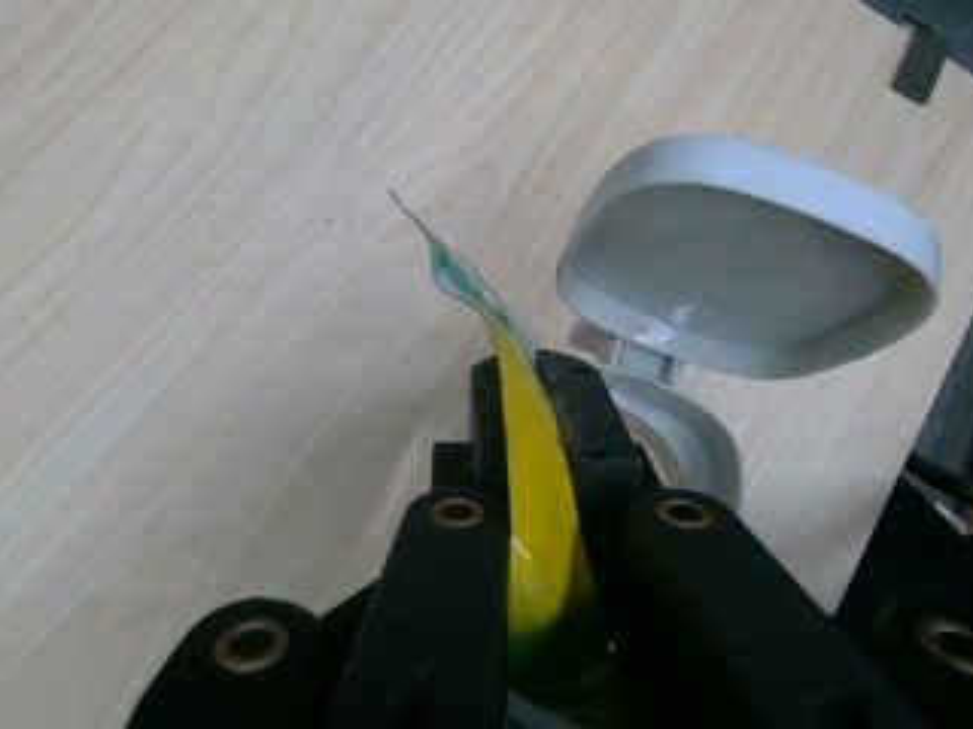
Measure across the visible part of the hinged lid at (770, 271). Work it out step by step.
Physical size ≈ 7.2 cm
Edges: (585, 204), (919, 326)
Size in pixels = √((919 - 585)² + (326 - 204)²) = 356 px
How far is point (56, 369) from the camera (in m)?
0.267
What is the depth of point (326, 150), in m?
0.304
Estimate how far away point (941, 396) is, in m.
1.017
